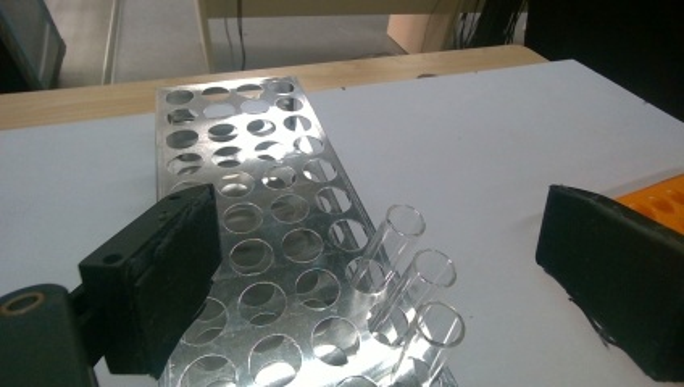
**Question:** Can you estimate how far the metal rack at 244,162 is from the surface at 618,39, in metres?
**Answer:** Around 1.258 metres.

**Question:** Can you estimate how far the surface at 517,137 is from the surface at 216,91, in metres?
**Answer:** Around 0.308 metres.

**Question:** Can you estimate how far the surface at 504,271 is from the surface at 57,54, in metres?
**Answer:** Around 1.965 metres.

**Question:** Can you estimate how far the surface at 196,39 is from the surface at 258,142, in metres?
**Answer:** Around 2.078 metres.

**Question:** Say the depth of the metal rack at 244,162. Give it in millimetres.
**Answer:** Around 199 millimetres.

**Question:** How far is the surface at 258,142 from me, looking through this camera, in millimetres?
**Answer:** Around 213 millimetres.

